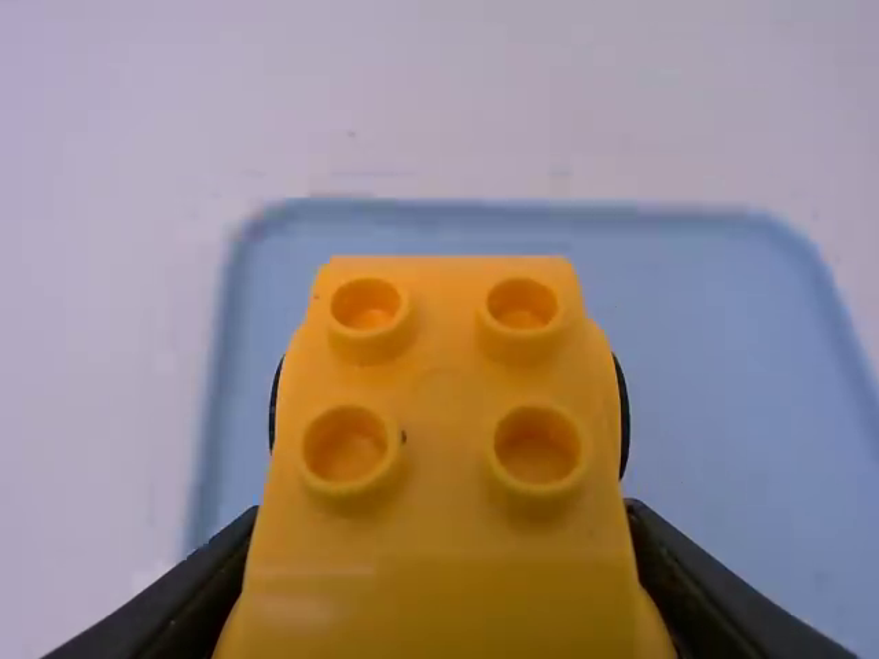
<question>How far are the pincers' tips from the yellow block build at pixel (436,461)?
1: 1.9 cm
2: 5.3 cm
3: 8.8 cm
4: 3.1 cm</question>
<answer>4</answer>
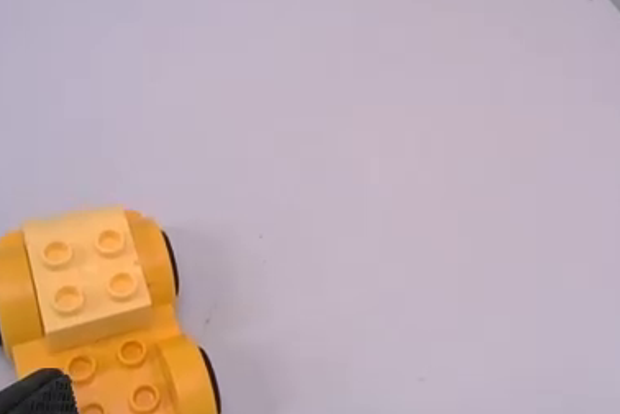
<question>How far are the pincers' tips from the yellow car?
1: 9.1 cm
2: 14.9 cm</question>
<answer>2</answer>
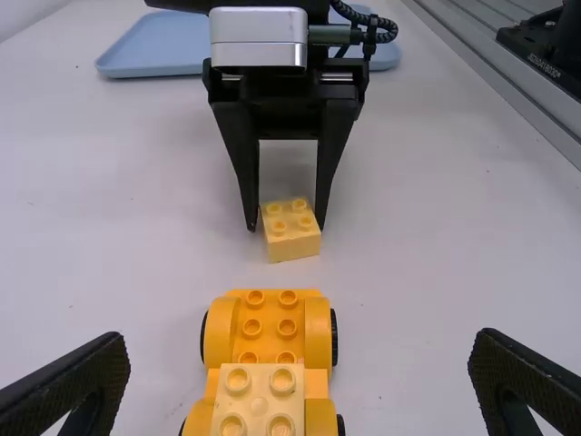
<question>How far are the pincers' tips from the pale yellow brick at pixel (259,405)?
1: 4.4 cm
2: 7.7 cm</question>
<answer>1</answer>
